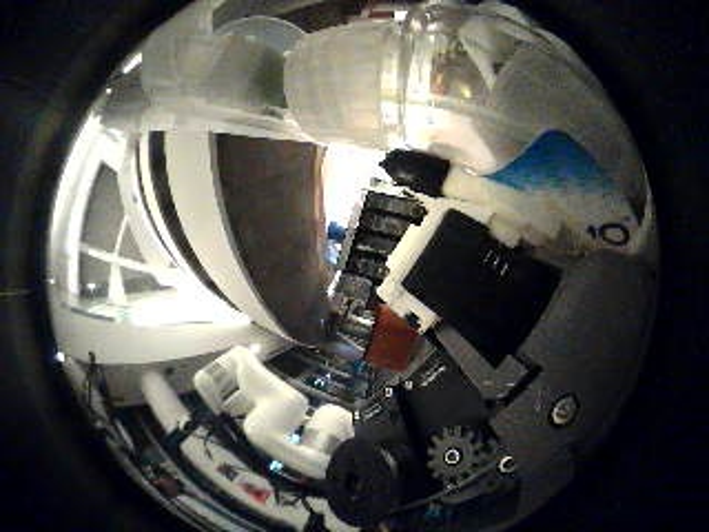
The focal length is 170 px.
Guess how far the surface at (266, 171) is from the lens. About 151.1cm.
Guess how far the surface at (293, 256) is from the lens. About 253.0cm.
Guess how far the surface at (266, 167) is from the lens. About 148.7cm.
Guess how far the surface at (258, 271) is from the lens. About 191.6cm.
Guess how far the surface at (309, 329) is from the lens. About 379.7cm.
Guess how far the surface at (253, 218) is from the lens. About 160.3cm.
